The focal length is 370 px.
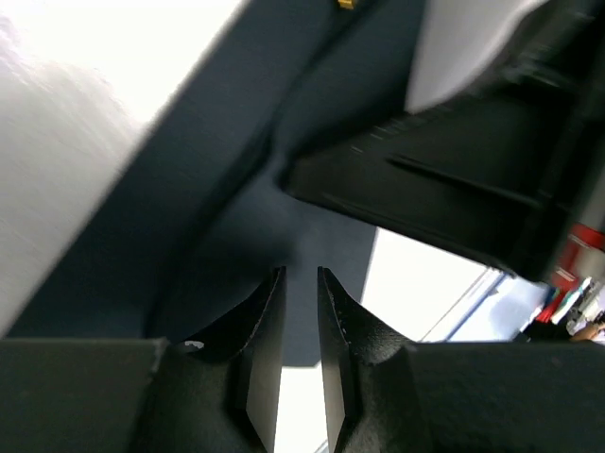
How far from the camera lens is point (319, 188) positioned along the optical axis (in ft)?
0.416

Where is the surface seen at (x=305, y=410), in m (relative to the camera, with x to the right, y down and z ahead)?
(0.001, 0.128, 0.265)

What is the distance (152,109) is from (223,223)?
37 millimetres

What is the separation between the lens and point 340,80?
0.118 metres

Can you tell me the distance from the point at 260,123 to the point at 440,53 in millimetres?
96

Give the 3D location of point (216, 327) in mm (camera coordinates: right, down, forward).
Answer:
(-21, 22, 87)

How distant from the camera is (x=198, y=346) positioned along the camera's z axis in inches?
2.88

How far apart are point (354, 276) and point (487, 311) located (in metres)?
0.382

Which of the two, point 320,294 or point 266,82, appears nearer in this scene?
point 266,82

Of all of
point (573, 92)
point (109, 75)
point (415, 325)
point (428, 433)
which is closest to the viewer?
point (428, 433)

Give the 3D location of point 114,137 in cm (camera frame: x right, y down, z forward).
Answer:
(-4.2, -2.1, 8.2)

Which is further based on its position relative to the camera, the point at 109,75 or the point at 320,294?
the point at 320,294

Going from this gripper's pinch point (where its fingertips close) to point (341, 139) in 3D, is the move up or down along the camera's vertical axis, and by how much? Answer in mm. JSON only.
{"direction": "up", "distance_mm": 50}

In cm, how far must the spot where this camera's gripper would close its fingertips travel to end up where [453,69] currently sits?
11.4

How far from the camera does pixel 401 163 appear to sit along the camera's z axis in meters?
0.124

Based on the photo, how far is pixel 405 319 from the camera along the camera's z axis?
0.301m

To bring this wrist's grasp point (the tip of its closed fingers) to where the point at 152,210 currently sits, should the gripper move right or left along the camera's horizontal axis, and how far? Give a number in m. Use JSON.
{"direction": "left", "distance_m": 0.036}

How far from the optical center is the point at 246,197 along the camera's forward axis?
111 mm

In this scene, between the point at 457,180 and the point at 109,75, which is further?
the point at 457,180

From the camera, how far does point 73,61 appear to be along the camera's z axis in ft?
0.247

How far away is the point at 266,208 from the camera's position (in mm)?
119

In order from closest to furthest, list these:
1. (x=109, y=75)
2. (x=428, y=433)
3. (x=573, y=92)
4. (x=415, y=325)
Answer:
(x=428, y=433) → (x=109, y=75) → (x=573, y=92) → (x=415, y=325)

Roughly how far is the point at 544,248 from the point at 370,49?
8.7 cm

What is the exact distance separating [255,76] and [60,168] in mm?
54

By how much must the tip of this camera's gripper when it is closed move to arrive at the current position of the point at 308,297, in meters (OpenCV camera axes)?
(0.004, 0.012, 0.016)

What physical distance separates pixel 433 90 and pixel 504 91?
1.85 inches

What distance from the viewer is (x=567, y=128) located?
0.382 ft
